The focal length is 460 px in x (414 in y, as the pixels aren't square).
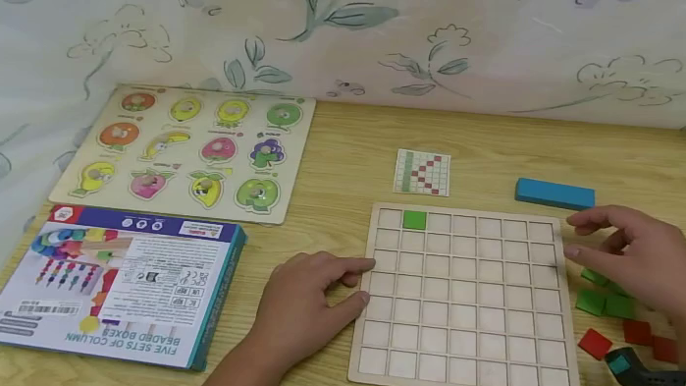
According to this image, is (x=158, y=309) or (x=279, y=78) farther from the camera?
(x=279, y=78)

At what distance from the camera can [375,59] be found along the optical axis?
550 mm

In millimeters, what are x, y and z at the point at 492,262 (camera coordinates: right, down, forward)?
(169, 86, 513)

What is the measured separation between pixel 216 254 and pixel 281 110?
0.254m

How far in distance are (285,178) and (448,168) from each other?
0.210m

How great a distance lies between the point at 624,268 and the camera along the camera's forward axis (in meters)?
0.412

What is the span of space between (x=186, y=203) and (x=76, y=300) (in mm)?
160

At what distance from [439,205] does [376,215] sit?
7.9cm

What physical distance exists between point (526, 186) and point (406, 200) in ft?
0.501

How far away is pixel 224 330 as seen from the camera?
0.503 meters

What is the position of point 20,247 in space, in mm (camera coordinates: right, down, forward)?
(-373, 69, 559)

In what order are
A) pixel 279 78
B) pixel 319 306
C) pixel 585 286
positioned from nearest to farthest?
pixel 319 306
pixel 585 286
pixel 279 78

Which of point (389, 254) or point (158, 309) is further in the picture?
point (389, 254)

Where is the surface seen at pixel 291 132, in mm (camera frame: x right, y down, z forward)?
(-70, -92, 633)

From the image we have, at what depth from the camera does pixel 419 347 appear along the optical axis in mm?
471

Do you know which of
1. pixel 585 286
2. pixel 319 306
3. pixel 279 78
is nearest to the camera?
pixel 319 306

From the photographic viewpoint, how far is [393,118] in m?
0.634

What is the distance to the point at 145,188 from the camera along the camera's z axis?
594 millimetres

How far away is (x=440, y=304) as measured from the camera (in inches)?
19.39

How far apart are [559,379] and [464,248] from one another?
170mm

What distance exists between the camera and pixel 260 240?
55.2 centimetres

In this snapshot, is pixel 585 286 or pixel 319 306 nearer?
pixel 319 306

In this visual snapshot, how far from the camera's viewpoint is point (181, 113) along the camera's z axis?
66.3 centimetres
